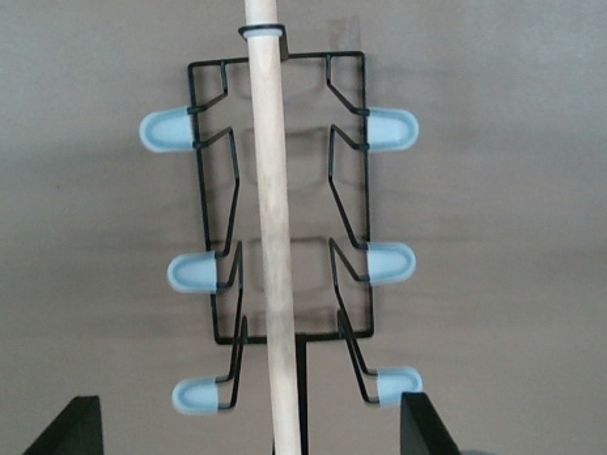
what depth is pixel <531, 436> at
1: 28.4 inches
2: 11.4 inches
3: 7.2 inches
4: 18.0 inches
4
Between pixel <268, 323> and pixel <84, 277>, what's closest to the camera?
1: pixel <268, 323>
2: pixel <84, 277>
1
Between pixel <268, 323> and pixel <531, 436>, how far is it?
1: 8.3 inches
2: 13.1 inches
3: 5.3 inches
2
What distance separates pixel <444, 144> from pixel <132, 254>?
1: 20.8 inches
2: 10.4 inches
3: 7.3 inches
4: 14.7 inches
2
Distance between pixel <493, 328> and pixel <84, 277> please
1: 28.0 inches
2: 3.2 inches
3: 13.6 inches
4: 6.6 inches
3
